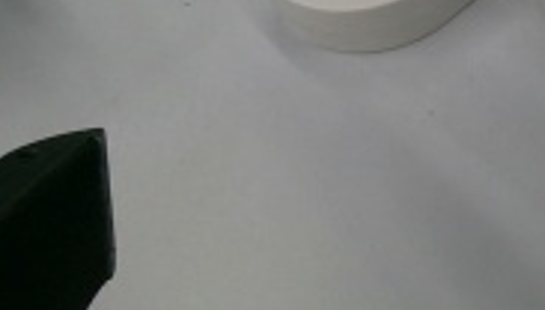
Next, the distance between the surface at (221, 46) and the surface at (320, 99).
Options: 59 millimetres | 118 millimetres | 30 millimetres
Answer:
59 millimetres
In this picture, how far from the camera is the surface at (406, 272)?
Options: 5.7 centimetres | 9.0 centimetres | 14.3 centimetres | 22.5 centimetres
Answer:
22.5 centimetres
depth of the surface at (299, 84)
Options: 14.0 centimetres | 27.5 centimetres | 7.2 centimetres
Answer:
27.5 centimetres
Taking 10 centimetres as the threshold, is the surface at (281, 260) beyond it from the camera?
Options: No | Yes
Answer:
Yes
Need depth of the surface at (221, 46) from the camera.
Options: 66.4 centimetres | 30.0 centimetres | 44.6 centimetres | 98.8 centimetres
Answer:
30.0 centimetres
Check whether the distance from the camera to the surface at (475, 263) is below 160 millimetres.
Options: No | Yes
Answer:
No
